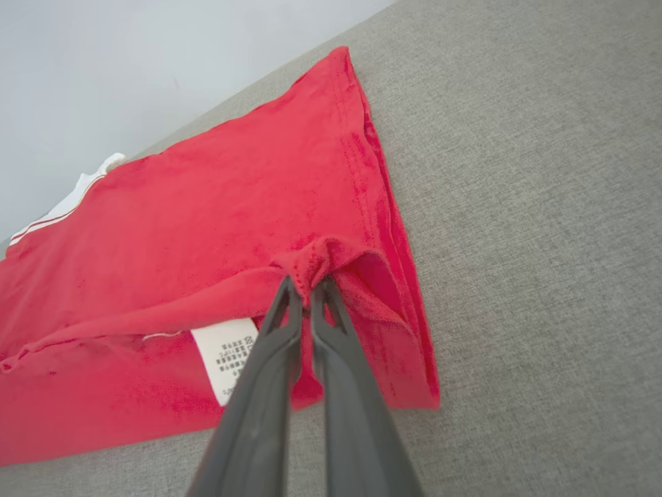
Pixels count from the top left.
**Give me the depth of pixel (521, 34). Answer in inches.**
8.6

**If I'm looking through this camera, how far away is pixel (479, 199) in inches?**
6.4

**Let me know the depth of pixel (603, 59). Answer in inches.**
7.2

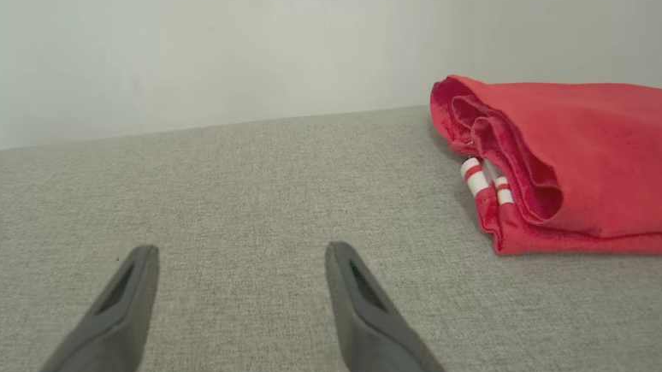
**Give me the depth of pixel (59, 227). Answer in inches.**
8.2

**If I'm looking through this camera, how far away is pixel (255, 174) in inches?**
10.3

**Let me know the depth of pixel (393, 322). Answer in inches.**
3.4

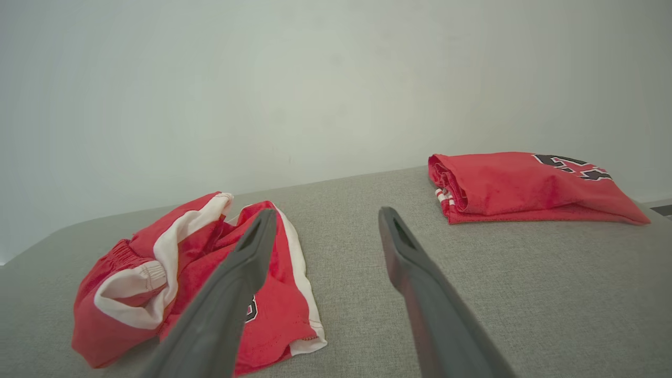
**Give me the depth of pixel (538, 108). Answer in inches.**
22.0

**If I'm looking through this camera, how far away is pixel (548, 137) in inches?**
23.1

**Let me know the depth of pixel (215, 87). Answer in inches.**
22.3

